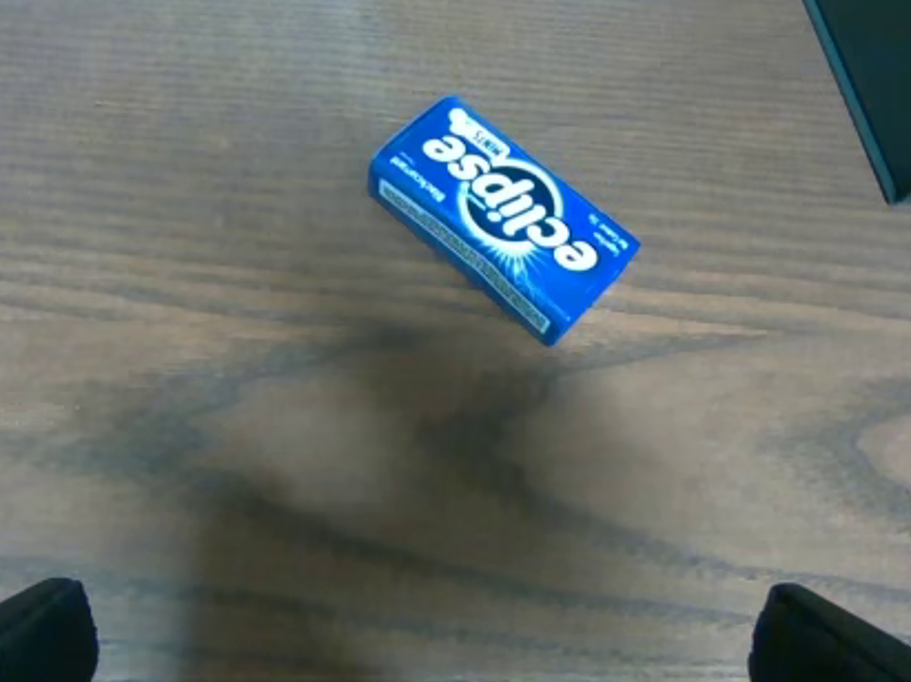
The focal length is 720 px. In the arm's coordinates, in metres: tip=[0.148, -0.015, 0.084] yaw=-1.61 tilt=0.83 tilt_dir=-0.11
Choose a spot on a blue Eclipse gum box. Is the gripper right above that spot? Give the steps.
Blue Eclipse gum box: at (488, 207)
Going straight down, the gripper lands at: (385, 634)
Error right in the image: about 0.026 m
Error up in the image: about 0.116 m
Image right, in the arm's axes = (cos(yaw), sin(yaw)) = (cos(-1.61), sin(-1.61)) = (-0.039, -0.999)
Image up, in the arm's axes = (-sin(yaw), cos(yaw)) = (0.999, -0.039)
Move = error right * image right + error up * image up = 0.026 * (-0.039, -0.999) + 0.116 * (0.999, -0.039) = (0.115, -0.030) m
Goal = tip + move = (0.148, -0.015) + (0.115, -0.030) = (0.263, -0.045) m
Length of the move = sqrt(0.115^2 + (-0.030)^2) = 0.119 m
Lined up (within 0.02 m)? 0.119 >= 0.02, so no
